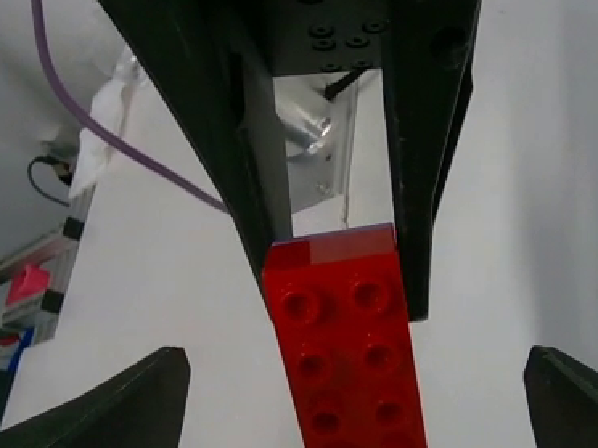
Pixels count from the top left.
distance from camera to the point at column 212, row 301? 59.3 cm
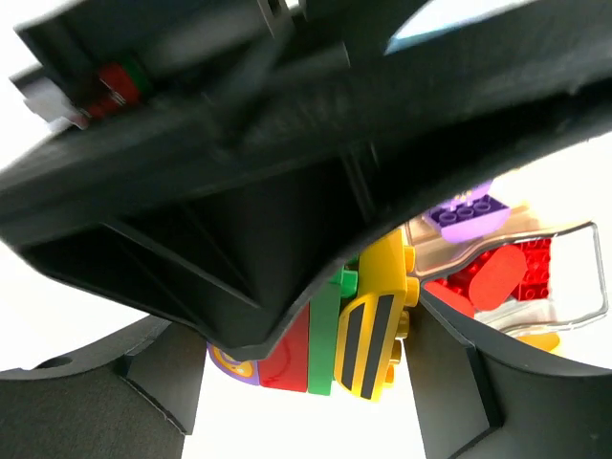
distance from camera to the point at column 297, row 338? 12.5 cm
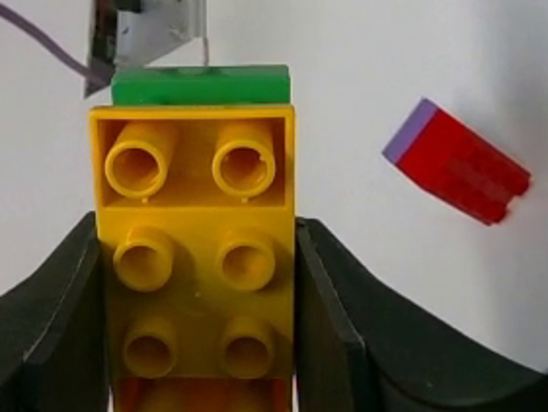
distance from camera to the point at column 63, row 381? 9.0 cm
